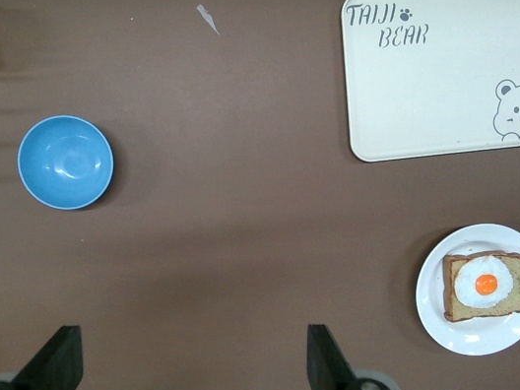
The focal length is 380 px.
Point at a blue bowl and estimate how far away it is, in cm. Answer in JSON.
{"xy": [64, 155], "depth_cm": 57.4}
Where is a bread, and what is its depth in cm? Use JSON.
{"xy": [517, 301], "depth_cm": 61.3}
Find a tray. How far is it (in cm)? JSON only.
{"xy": [438, 56], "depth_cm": 60.5}
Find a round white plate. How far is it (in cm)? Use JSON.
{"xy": [480, 336], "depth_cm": 63.1}
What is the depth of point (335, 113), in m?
0.606
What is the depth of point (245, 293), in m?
0.624
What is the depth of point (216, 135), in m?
0.599
